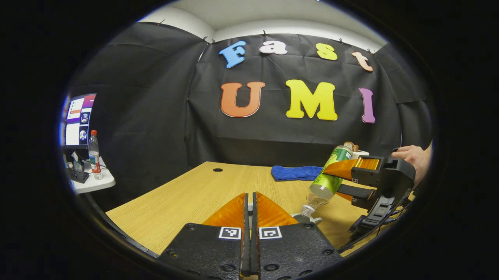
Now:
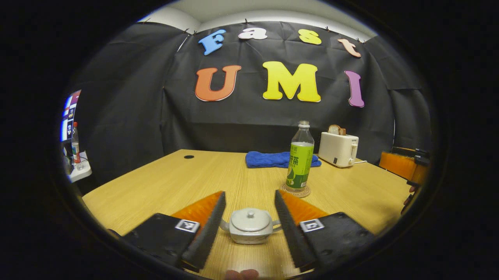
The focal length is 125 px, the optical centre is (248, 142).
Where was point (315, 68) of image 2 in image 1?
[333, 87]
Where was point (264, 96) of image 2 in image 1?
[287, 115]
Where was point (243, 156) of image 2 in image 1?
[268, 170]
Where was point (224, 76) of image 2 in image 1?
[249, 92]
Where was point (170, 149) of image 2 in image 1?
[194, 161]
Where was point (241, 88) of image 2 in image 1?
[266, 106]
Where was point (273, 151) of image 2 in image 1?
[295, 165]
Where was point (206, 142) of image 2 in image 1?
[231, 155]
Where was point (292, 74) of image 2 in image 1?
[312, 93]
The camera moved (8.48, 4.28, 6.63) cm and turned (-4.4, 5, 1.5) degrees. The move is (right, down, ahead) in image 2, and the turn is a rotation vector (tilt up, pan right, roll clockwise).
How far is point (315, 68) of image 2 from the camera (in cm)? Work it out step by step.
In image 1: (333, 87)
Lens distortion: too large to triangulate
Estimated depth ≈ 59.2 cm
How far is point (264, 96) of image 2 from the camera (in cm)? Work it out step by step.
In image 1: (287, 115)
Lens distortion: too large to triangulate
Estimated depth ≈ 67.5 cm
